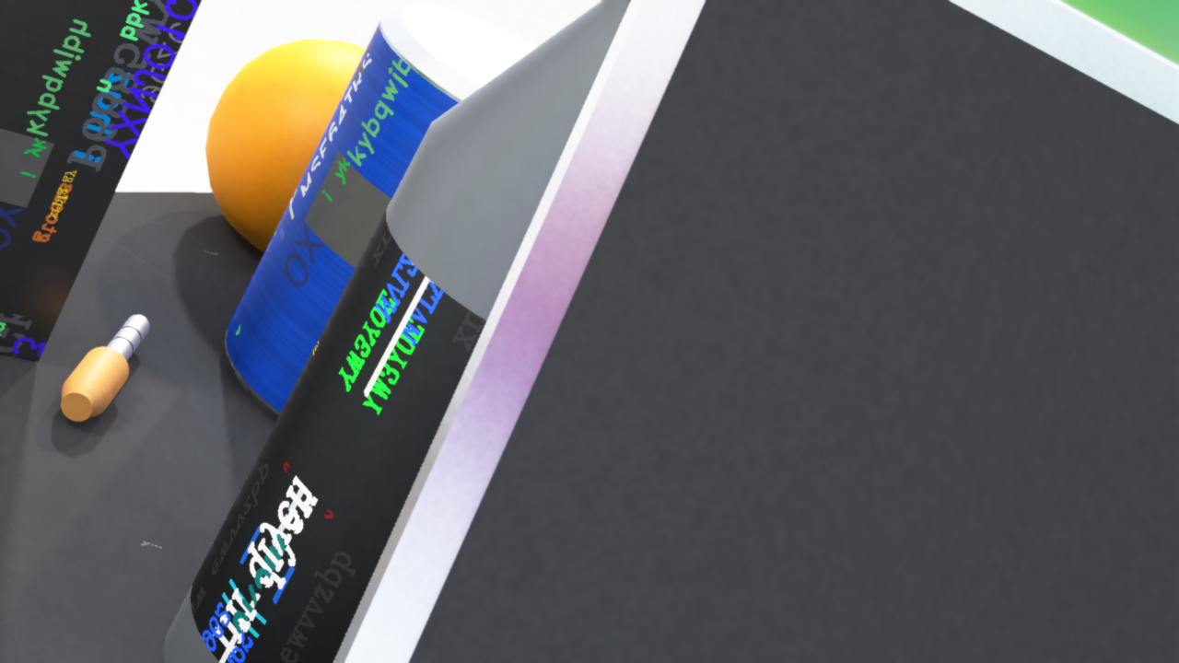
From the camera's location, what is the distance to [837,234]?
292 mm

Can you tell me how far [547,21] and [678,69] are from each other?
4570mm

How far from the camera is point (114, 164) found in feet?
1.448

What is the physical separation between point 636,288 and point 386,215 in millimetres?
85

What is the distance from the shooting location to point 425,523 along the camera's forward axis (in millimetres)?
280

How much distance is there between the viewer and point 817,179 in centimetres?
29.0

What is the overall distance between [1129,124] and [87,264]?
31.9 cm

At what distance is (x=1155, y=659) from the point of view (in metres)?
0.311

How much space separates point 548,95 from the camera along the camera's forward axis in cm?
33.4

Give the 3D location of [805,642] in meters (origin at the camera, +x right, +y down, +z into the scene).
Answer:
(0.035, 0.050, 0.295)

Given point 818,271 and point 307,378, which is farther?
point 307,378

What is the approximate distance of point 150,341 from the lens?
0.502 m

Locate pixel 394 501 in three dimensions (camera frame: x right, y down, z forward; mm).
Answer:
(-37, 32, 350)

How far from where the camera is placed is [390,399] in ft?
1.132

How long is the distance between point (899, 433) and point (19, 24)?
229 mm

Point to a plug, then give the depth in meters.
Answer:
(102, 373), 0.452 meters

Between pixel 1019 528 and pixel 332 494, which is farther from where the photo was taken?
pixel 332 494

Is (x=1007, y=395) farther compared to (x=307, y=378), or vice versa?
(x=307, y=378)
